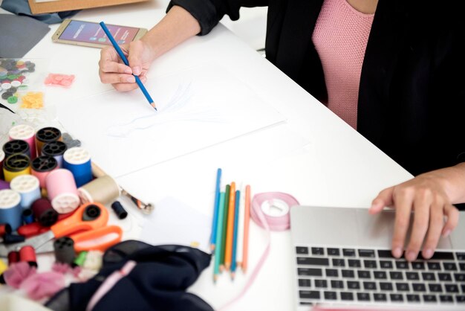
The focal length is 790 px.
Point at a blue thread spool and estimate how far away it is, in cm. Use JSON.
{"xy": [78, 164], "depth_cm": 105.3}
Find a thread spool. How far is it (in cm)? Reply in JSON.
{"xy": [62, 190], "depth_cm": 102.4}
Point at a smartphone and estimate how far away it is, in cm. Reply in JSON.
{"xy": [94, 33], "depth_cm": 147.1}
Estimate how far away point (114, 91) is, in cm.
131.3
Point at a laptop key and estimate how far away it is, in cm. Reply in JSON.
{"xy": [312, 261], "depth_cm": 101.2}
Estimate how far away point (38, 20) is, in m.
1.512
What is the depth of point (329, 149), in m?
1.204
